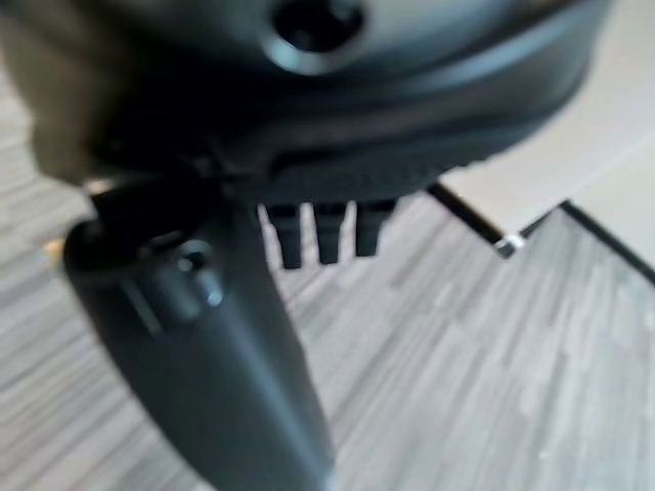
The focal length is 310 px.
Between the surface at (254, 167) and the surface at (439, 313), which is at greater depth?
the surface at (439, 313)
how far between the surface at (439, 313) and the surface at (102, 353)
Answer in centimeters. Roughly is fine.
72cm
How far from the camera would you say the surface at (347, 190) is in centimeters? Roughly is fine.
8cm
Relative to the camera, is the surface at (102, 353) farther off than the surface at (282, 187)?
yes
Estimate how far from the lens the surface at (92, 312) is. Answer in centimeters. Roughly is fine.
7cm
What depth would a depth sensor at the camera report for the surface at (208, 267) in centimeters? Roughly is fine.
7cm
